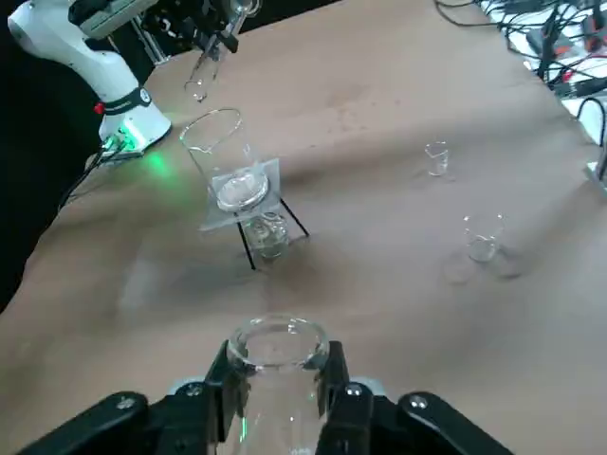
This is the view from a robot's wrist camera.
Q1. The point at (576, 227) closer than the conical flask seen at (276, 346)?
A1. no

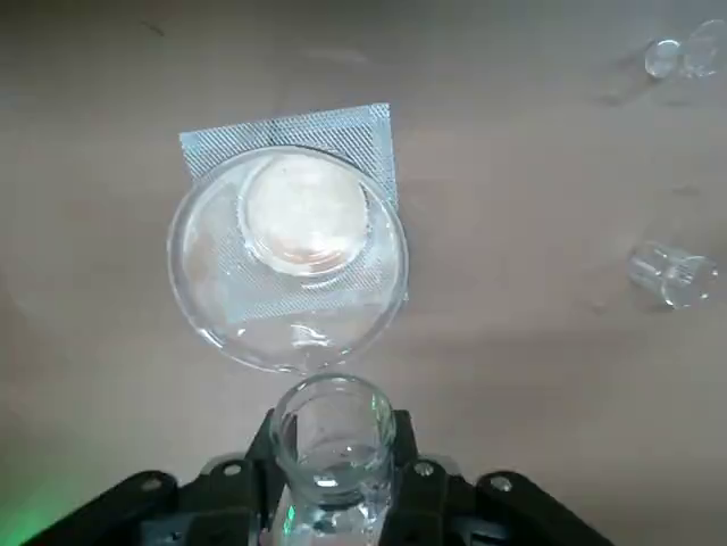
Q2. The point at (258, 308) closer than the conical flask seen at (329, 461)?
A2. no

